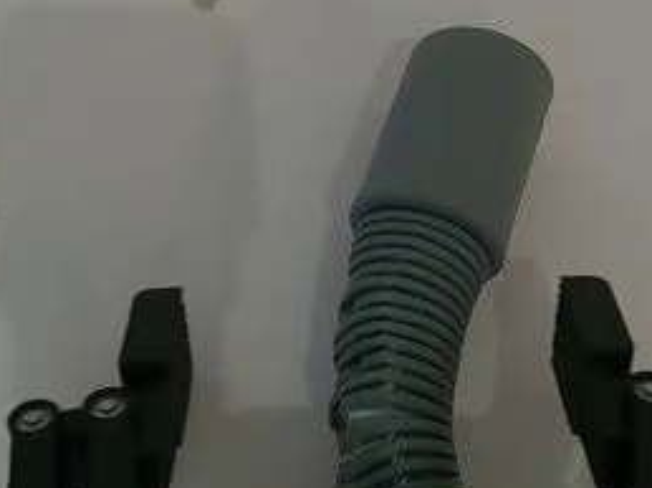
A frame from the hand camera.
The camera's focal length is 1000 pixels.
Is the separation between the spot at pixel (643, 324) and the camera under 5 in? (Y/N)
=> N
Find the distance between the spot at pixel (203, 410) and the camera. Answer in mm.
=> 177
